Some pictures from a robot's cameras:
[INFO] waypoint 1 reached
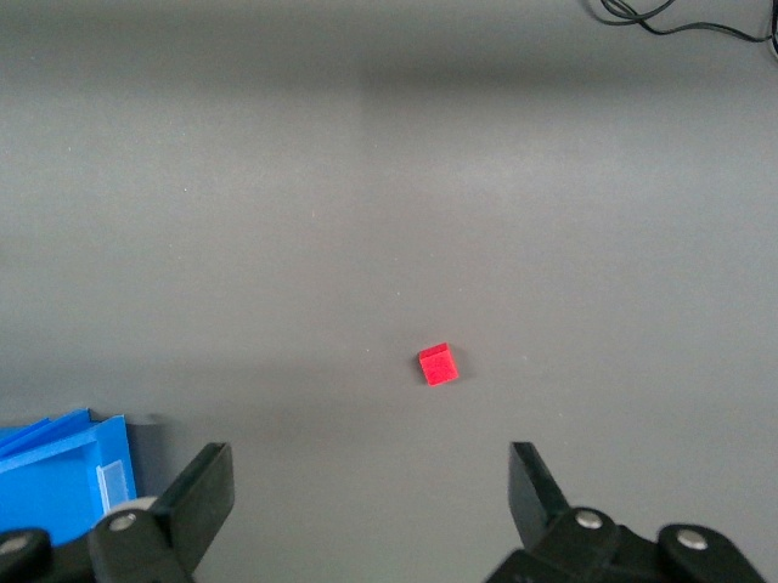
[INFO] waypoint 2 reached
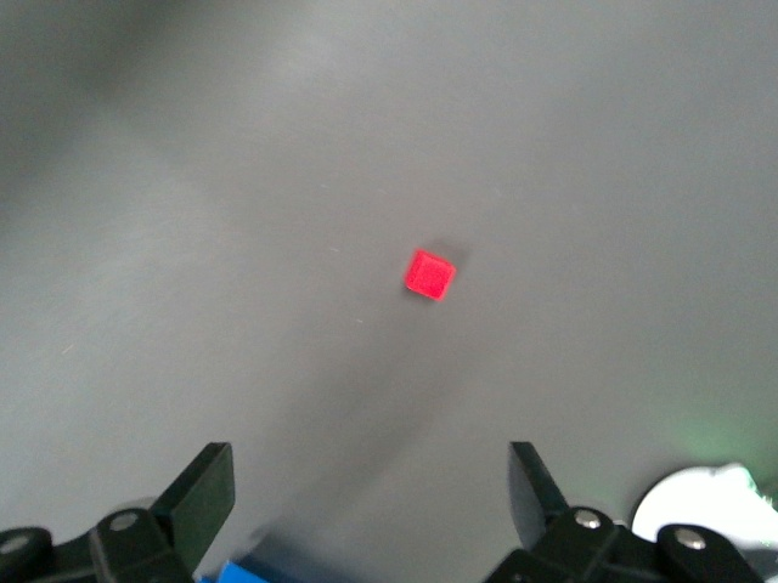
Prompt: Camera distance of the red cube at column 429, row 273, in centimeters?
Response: 45.2

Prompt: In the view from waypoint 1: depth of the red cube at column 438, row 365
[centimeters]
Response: 54.7

